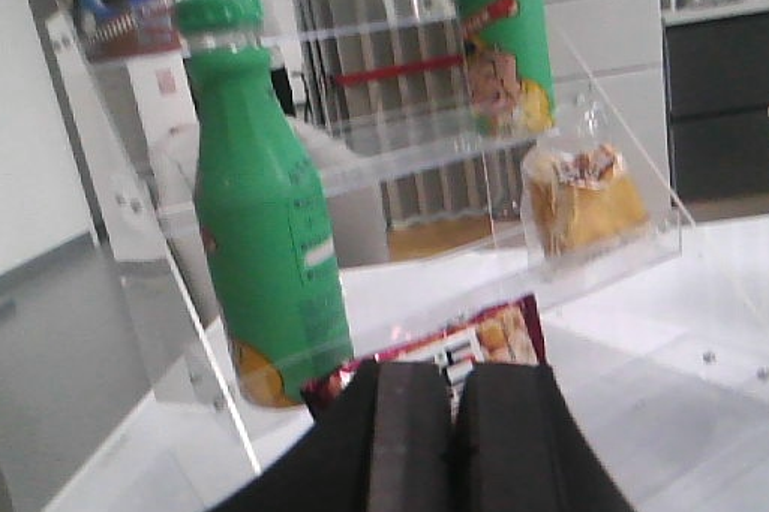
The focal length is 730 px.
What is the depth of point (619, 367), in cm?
59.5
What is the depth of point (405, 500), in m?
0.082
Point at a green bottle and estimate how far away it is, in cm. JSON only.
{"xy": [261, 199], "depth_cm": 36.0}
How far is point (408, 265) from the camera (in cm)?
94.5
